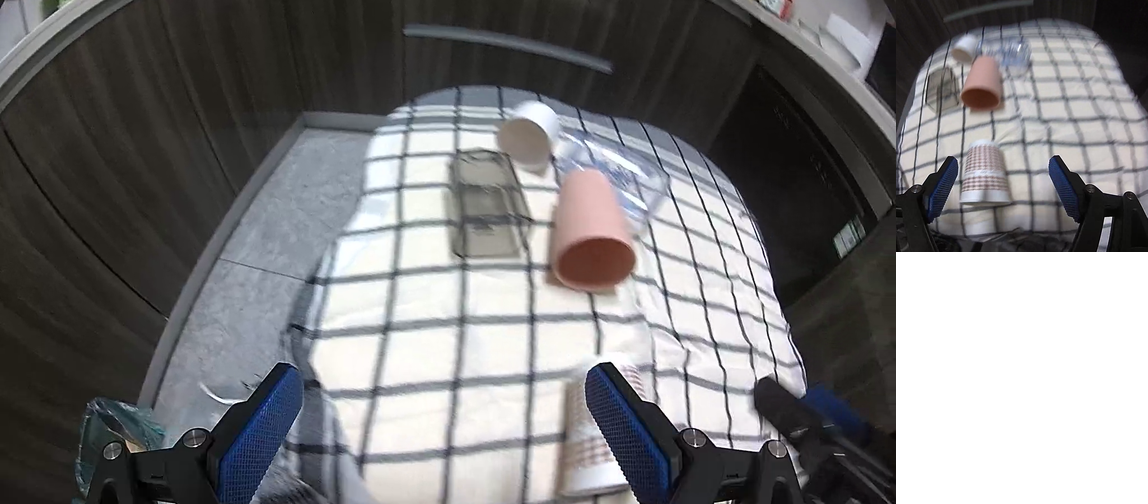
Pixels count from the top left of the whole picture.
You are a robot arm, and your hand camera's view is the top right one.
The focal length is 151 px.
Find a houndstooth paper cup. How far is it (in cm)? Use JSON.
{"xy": [985, 172], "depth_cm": 18.9}
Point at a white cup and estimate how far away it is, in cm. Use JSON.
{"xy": [964, 48], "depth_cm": 33.6}
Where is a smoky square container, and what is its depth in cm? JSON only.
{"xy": [942, 87], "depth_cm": 33.3}
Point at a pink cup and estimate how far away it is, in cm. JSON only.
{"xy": [983, 85], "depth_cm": 25.1}
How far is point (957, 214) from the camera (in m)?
0.220
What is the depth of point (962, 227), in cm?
20.7
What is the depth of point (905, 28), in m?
0.788
